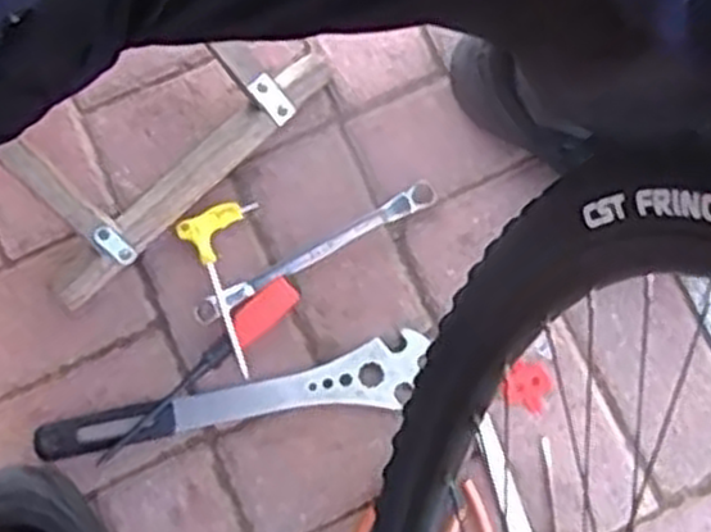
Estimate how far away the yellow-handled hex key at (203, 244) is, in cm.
79.7
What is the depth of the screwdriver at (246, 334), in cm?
78.0
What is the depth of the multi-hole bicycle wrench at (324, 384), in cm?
78.7
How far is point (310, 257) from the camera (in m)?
0.800
